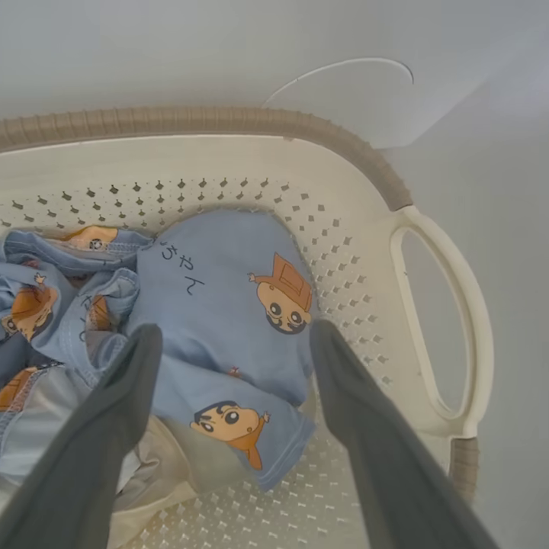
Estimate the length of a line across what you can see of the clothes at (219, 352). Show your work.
Real span ≈ 12.8 cm
Endpoints: (218, 440), (222, 209)
Apparent span = √((222 − 218)² + (440 − 209)²) = 231 px
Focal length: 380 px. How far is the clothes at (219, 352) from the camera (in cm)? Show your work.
Depth = focal length × real span ÷ apparent span = 380 × 12.8 ÷ 231 = 21.1 cm
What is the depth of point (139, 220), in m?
0.23
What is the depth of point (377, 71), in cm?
20.7
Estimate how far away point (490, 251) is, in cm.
34.6
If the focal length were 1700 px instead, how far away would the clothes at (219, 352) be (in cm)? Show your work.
Depth = focal length × real span ÷ apparent span = 1700 × 12.8 ÷ 231 = 94.2 cm
